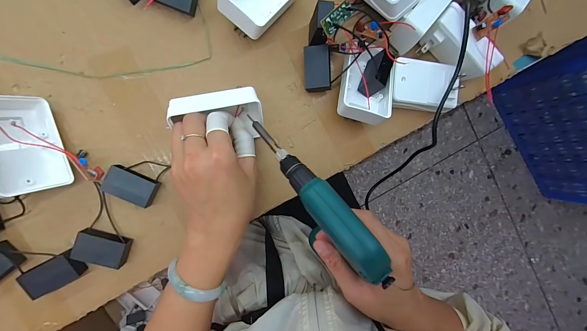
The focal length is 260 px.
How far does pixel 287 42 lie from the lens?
314 millimetres

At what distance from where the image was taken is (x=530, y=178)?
4.056ft

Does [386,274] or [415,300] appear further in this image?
[415,300]

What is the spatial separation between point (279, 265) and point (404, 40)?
33.4cm

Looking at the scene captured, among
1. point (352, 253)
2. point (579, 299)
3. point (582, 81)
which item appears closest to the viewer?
point (352, 253)

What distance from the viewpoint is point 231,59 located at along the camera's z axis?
303 mm

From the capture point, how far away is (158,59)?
29.3cm

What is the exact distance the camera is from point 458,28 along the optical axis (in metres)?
0.29

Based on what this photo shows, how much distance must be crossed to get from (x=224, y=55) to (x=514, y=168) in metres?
1.44

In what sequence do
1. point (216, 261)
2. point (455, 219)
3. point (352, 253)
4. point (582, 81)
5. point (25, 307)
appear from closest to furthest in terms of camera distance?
point (352, 253), point (216, 261), point (25, 307), point (582, 81), point (455, 219)

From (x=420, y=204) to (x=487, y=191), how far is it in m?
0.33

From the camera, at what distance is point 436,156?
118.2 cm

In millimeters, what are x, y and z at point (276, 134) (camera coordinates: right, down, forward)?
(-20, -38, 316)

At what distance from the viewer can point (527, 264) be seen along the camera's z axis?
1270 millimetres

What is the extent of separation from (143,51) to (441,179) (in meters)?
1.24

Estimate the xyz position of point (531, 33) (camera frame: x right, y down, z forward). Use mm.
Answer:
(315, -174, 350)

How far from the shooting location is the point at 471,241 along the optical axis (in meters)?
1.23

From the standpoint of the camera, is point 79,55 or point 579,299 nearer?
point 79,55

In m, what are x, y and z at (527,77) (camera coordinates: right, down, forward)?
(0.920, -0.347, 1.038)

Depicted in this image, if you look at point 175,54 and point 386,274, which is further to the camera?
point 175,54

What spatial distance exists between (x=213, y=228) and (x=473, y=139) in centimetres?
132.1

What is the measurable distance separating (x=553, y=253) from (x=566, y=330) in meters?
0.43

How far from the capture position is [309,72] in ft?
0.99
